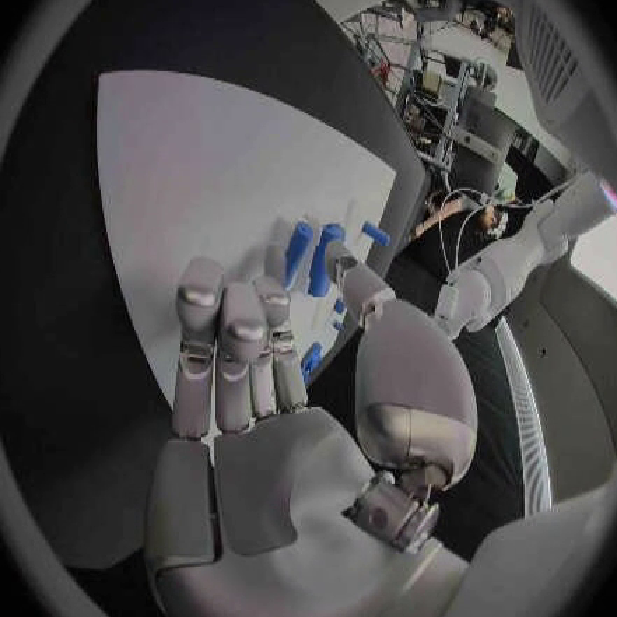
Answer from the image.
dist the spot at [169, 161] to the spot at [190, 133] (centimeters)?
1.5

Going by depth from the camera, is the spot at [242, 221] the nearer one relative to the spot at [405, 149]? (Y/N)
Y

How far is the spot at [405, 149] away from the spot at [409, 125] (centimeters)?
106.2

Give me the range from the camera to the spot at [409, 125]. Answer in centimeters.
89.8

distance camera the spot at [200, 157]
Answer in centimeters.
7.5

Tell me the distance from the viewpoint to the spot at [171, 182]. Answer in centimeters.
7.0

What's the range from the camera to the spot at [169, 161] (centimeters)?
6.4

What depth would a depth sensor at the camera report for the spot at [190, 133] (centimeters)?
6.5

